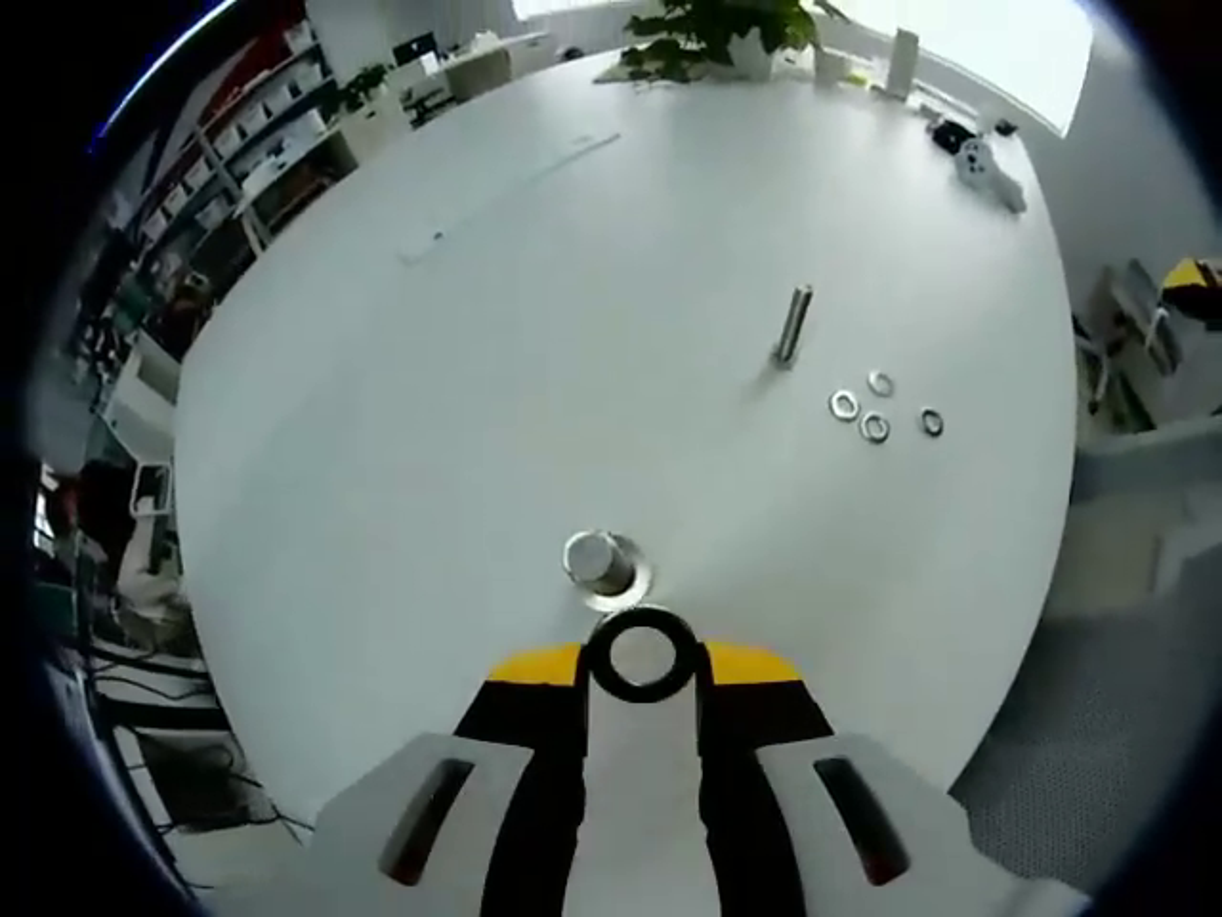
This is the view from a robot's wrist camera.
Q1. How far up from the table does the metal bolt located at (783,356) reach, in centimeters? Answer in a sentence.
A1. I'd say 6.0 cm.

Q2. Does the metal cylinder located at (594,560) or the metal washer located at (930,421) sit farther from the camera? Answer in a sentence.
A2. The metal washer is further.

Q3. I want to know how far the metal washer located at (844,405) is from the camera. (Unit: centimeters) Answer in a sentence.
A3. It's 21.5 cm away.

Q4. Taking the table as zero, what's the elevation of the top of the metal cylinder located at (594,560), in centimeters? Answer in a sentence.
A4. It reaches 6.6 cm.

